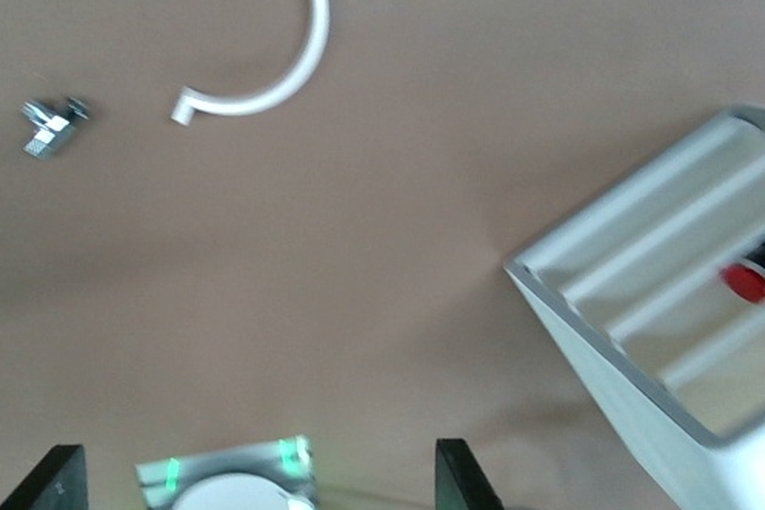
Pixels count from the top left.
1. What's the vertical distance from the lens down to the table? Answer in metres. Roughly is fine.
0.53
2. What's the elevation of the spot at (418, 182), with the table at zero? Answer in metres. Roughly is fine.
0.00
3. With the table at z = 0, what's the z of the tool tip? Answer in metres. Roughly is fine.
0.40
